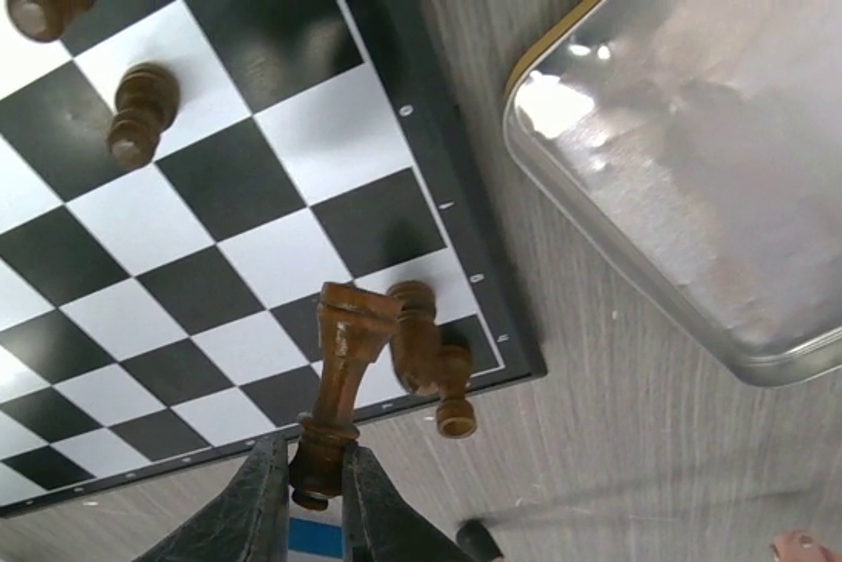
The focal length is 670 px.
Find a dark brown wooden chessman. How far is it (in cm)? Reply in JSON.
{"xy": [354, 311], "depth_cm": 13.6}
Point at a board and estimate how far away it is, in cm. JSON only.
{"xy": [28, 308], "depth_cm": 22.6}
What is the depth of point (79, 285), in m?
0.217
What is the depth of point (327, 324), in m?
0.138
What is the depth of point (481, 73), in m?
0.179
